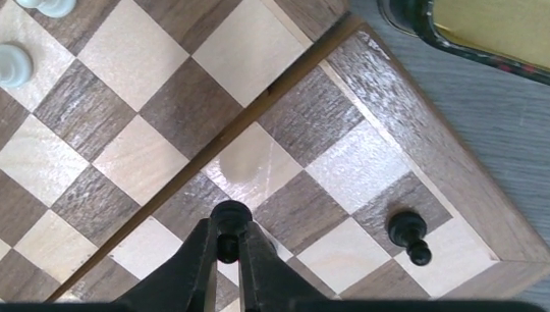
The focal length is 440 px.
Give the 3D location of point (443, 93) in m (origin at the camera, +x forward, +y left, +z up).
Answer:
(0.195, -0.071, 0.026)

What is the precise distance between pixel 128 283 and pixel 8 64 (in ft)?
0.354

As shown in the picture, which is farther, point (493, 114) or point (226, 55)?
point (493, 114)

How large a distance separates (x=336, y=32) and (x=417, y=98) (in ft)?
0.126

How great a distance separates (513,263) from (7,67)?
220 mm

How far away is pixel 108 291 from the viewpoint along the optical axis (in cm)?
19.9

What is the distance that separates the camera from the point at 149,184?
177 mm

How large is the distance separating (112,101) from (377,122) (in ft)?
0.331

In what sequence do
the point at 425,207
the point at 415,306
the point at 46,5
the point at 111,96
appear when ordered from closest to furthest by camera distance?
the point at 415,306 < the point at 46,5 < the point at 111,96 < the point at 425,207

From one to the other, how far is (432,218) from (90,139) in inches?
5.67

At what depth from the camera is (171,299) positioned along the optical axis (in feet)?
0.255

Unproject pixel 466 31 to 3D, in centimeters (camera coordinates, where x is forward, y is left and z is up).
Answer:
(18.0, -7.4, 4.8)

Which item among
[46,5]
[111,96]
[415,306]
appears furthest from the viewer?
[111,96]

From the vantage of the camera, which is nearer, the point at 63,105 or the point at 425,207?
the point at 63,105

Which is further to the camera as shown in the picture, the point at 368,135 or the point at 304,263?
the point at 304,263

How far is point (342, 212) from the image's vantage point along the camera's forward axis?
18.7 centimetres

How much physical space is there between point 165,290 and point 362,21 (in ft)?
0.393

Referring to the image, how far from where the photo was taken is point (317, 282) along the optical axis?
20.1cm

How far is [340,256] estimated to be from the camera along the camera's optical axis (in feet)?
0.642

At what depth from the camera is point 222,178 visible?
7.03 inches

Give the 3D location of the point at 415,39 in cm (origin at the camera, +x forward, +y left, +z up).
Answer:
(18.6, -5.6, 4.7)

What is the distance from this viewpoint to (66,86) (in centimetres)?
16.1

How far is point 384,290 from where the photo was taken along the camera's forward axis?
0.205 meters
